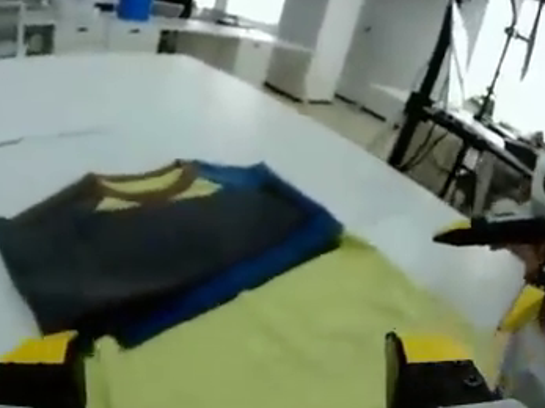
> Tell me the distance between the spot at pixel [382, 66] and the spot at pixel [187, 46].
A: 2.77 m
B: 0.64 m
C: 1.33 m
A
> How much is the distance from the spot at pixel [234, 33] to the spot at pixel [497, 129]?
A: 2.36 m
B: 9.40 m
C: 4.71 m
A
> So how far away from us is the spot at pixel [51, 159] in this picture?
A: 0.17 m
B: 0.34 m
B
> Tell me if the spot at pixel [187, 46] is beyond 2 m from the camera.
A: No
B: Yes
B
> Which is at a greater distance from the camera, the spot at pixel [234, 33] or the spot at pixel [407, 319]?
A: the spot at pixel [407, 319]
B: the spot at pixel [234, 33]
B
> Which is closer: the spot at pixel [148, 195], the spot at pixel [382, 66]?
A: the spot at pixel [148, 195]
B: the spot at pixel [382, 66]
A
